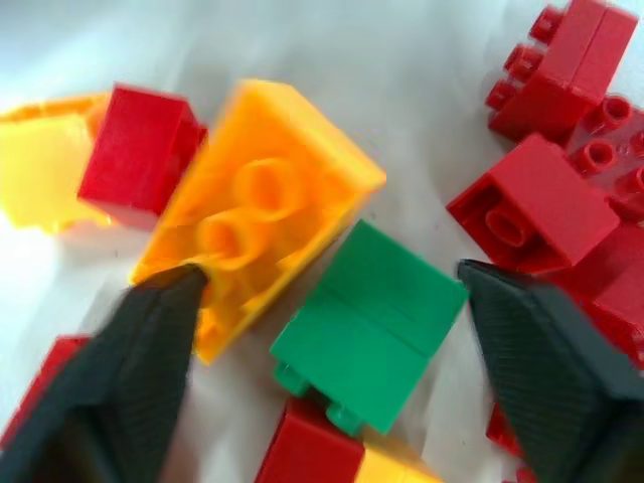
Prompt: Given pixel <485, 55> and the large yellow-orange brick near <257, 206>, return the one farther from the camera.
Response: pixel <485, 55>

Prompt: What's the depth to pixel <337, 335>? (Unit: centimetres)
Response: about 9.5 centimetres

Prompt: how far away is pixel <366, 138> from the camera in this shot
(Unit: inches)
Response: about 5.2 inches

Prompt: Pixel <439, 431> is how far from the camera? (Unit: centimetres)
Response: about 11.4 centimetres

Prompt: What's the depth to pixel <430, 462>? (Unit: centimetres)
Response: about 11.2 centimetres

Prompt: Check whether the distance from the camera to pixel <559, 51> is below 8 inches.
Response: yes

